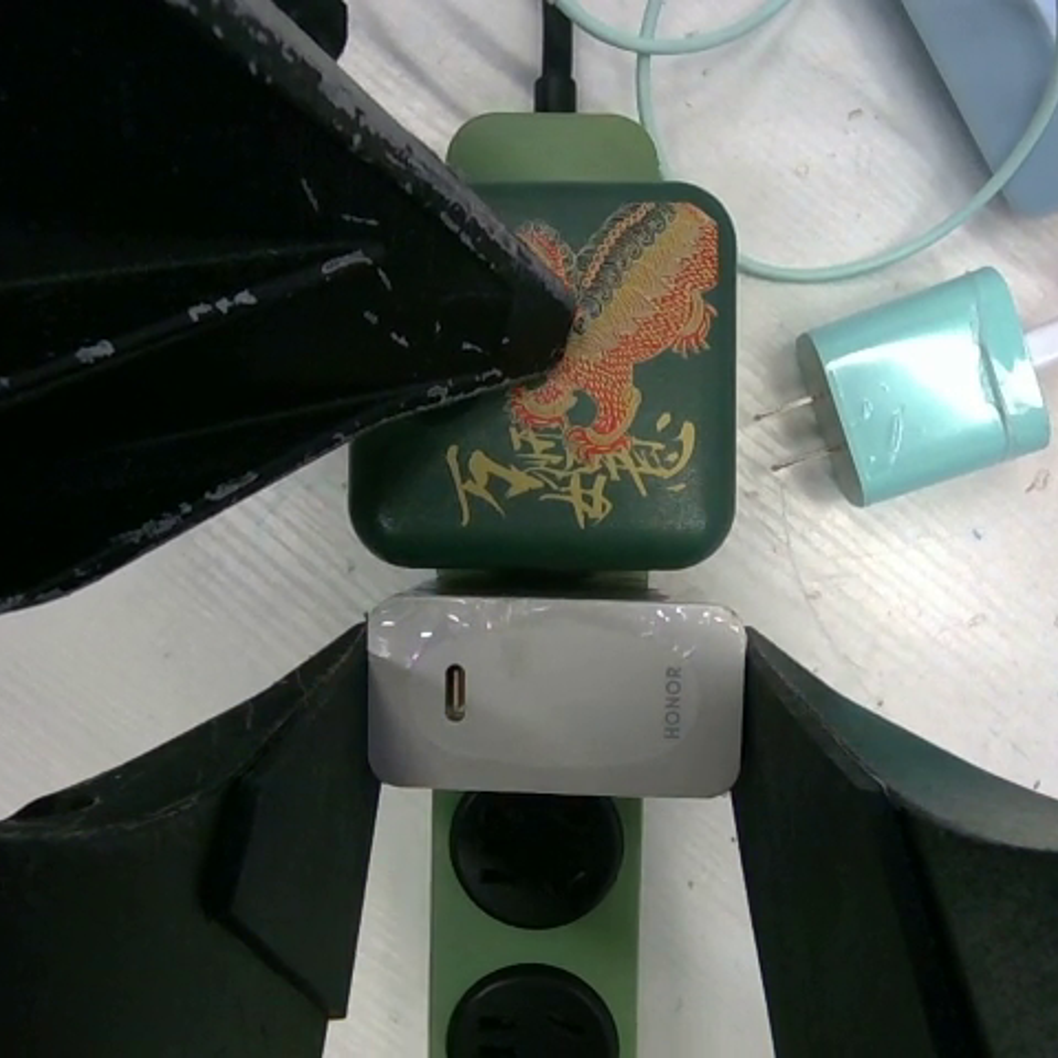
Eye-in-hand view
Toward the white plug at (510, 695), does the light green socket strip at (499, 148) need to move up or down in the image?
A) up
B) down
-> B)
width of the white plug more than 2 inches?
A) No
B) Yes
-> A)
